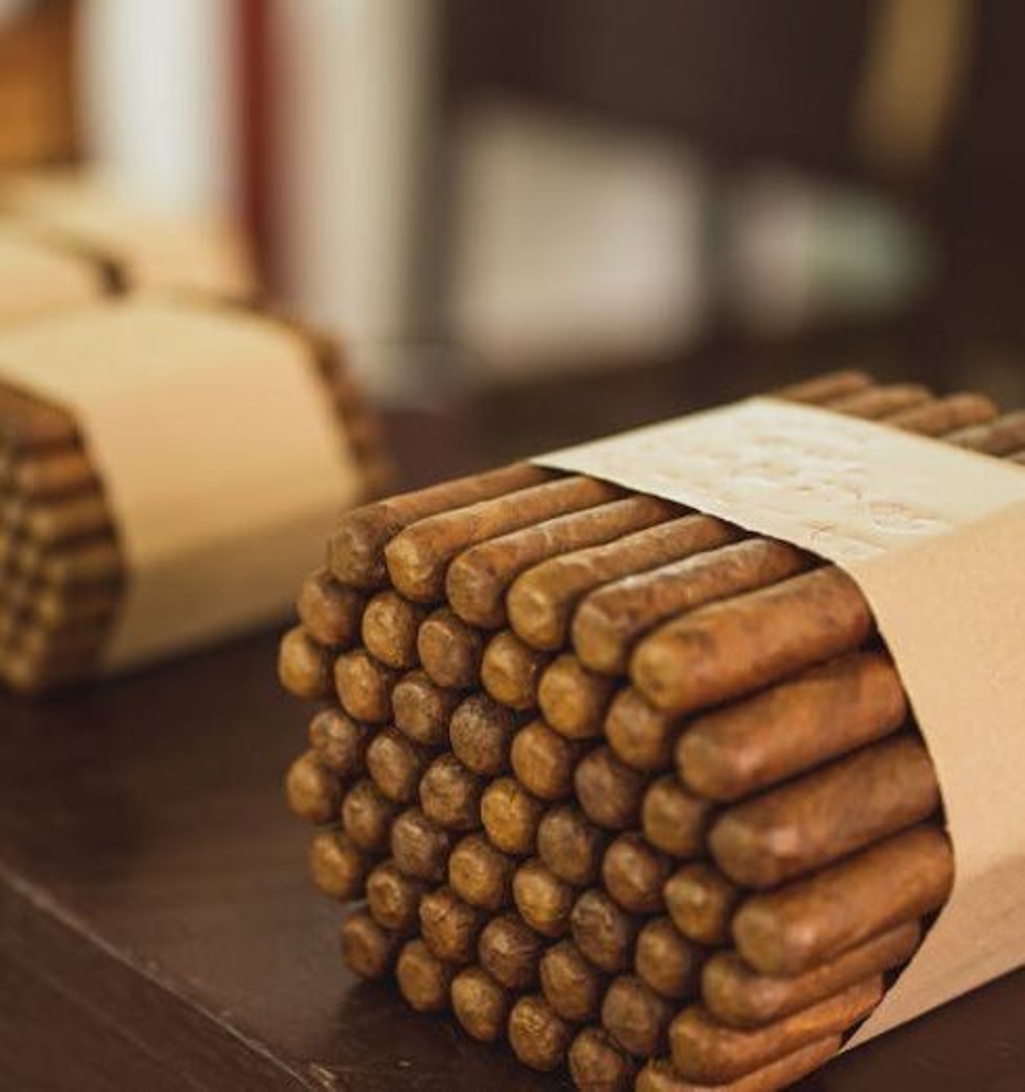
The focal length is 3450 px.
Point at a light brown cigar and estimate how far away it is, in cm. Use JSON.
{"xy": [752, 641], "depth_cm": 64.8}
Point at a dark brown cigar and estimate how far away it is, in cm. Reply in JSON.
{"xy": [825, 814], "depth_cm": 64.4}
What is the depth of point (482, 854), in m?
0.691
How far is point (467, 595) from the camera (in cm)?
67.7
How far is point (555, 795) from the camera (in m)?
0.670
